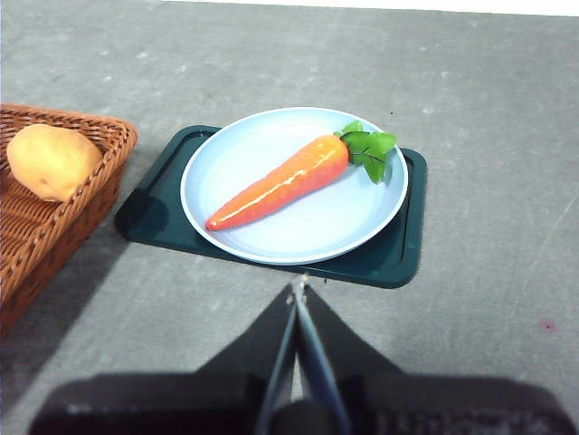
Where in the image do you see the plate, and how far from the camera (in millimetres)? [298, 239], 332 mm
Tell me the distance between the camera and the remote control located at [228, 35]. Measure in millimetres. no remote control visible
